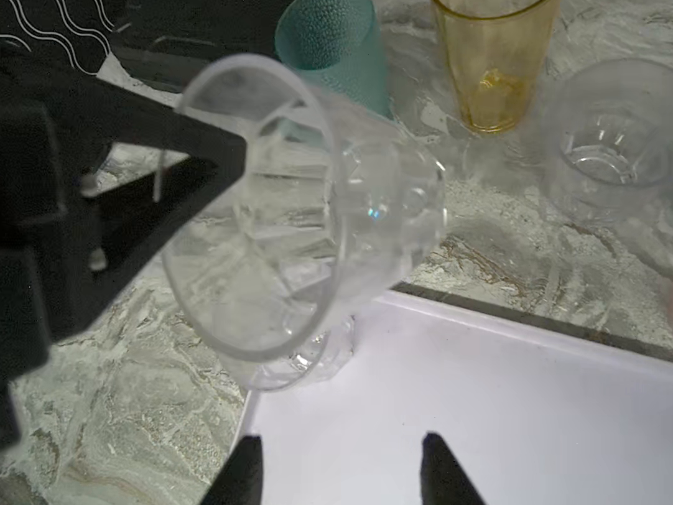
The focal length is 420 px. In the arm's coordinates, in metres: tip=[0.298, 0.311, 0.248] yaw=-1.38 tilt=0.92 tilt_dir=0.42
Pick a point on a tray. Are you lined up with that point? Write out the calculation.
Tray: pixel (603, 472)
Where the gripper would land if lowered vertically: (437, 439)
Gap right in the picture ≈ 0.103 m
Gap up in the picture ≈ -0.016 m
Picture right, in the arm's axes = (cos(yaw), sin(yaw)) = (cos(-1.38), sin(-1.38)) = (0.190, -0.982)
Picture up, in the arm's axes = (-sin(yaw), cos(yaw)) = (0.982, 0.190)
Move = gap right · picture right + gap up · picture up = 0.103 · (0.190, -0.982) + (-0.016) · (0.982, 0.190) = (0.004, -0.104) m
Target = tip + move = (0.298, 0.311) + (0.004, -0.104) = (0.302, 0.207) m
Distance to move = √(0.004² + (-0.104)²) = 0.104 m
Lined up (within 0.02 m)? 0.104 ≥ 0.02, so no
